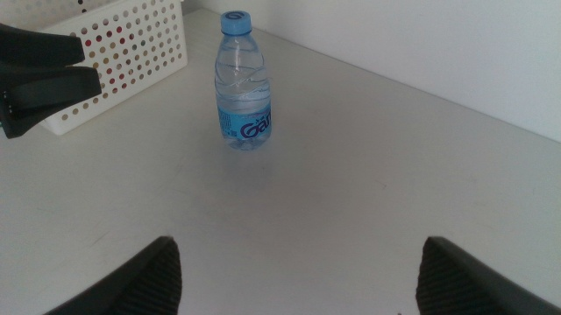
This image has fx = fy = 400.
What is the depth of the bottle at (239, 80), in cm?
46.7
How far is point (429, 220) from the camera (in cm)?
42.6
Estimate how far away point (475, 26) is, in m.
0.505
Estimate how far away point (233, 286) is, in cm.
37.2
